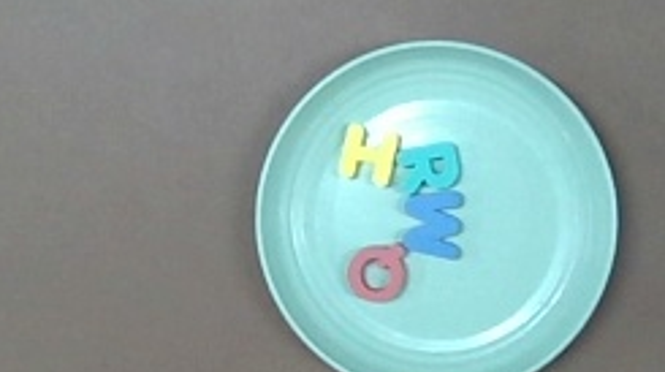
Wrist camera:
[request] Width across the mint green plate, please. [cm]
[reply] 19.9 centimeters.
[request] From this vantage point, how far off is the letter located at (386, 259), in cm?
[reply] 60.7 centimeters.
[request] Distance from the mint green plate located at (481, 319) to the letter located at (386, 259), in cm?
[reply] 6.4 centimeters.
